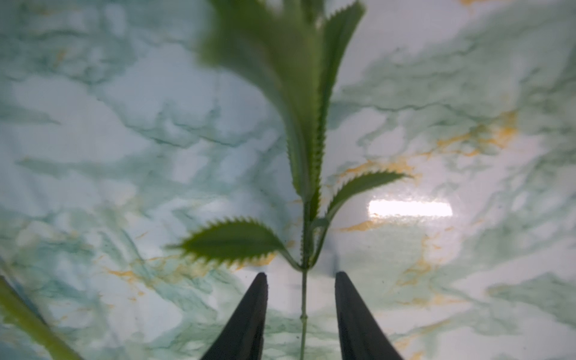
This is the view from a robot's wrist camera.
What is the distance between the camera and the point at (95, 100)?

Somewhere near 7.5 cm.

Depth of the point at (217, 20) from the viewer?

The point at (217, 20) sits about 6.3 cm away.

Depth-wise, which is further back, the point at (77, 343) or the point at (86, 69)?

Probably the point at (77, 343).

